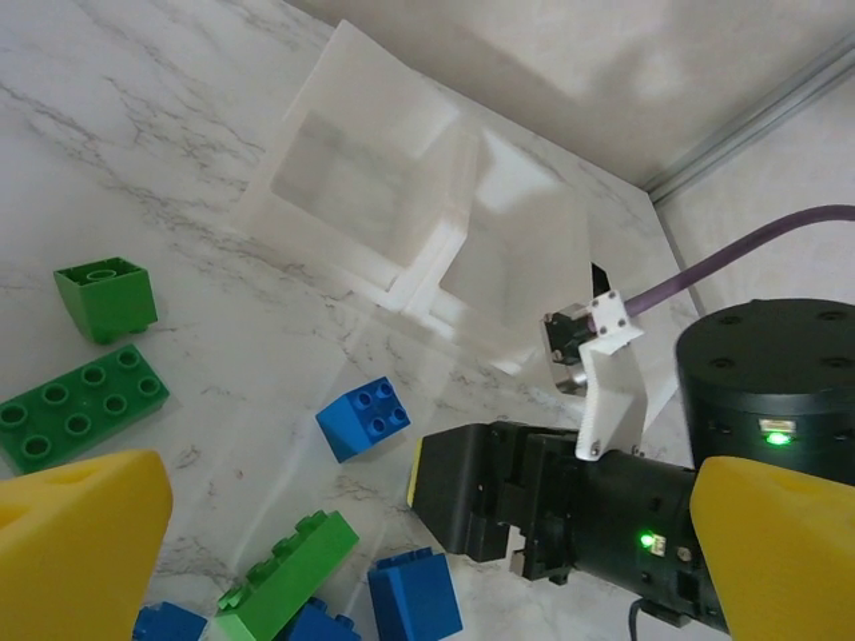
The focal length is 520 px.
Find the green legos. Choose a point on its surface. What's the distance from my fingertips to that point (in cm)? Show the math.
Where the fingertips would meet: at (431, 481), depth ≈ 9.5 cm
Green legos: at (107, 297), depth ≈ 24.5 cm
Ahead = object depth - fingertip depth = 24.5 - 9.5 = 15.0 cm
Right of the fingertips ≈ -15.1 cm
Down from the fingertips ≈ -4.0 cm
Total distance = √(ahead² + right² + down²) = √(15.0² + (-15.1)² + (-4.0)²) = 21.7 cm
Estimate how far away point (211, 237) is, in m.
0.33
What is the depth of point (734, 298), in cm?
73.0
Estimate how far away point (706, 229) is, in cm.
78.3
